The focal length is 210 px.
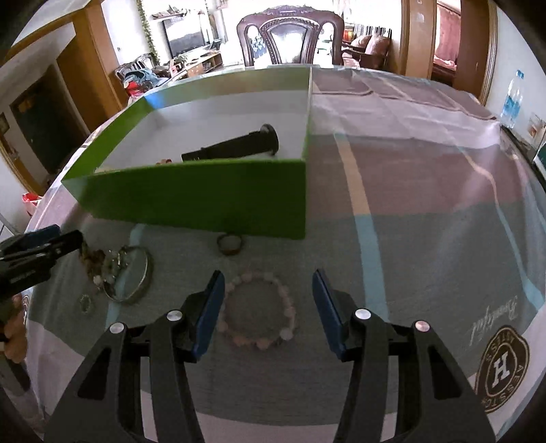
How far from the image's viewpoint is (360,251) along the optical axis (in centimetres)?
14.5

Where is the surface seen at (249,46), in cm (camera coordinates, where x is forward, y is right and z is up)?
(67.5, -8.8, 76.4)

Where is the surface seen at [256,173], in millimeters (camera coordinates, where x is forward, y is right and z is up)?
(107, -7, 25)

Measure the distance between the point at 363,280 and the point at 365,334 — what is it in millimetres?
75

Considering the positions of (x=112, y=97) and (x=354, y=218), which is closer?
(x=354, y=218)

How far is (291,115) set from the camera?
26.3cm

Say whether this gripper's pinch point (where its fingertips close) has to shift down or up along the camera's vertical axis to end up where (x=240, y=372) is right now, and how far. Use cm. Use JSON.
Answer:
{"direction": "down", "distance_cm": 5.8}

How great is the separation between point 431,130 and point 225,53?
4.980m

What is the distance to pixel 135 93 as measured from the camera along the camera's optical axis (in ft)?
6.686

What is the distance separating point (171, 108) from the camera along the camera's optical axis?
0.279 m

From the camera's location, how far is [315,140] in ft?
0.750

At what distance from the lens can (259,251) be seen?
0.511ft

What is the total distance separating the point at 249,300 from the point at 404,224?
5.43 inches

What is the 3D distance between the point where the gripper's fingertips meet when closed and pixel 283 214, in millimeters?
42

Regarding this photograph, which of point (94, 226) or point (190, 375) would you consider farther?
point (94, 226)

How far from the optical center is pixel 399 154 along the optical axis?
0.667 feet

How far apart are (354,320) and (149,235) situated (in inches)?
7.20

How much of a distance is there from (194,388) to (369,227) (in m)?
0.176

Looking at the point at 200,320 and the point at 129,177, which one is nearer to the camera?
the point at 200,320

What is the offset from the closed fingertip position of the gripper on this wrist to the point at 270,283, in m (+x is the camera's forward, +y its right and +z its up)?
(0.012, -0.001, -0.005)

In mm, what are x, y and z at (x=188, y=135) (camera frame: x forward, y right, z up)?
(272, -119, 127)

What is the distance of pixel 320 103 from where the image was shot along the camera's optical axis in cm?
29.1

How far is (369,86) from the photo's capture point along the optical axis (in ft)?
1.110

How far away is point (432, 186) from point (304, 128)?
0.542 ft

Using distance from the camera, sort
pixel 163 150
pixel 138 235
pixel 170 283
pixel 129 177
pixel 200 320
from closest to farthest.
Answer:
pixel 200 320 < pixel 129 177 < pixel 170 283 < pixel 138 235 < pixel 163 150

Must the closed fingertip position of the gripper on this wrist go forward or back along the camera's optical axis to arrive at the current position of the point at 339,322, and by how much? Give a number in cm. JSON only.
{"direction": "back", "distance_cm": 5.7}

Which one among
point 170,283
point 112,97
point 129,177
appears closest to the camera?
point 129,177
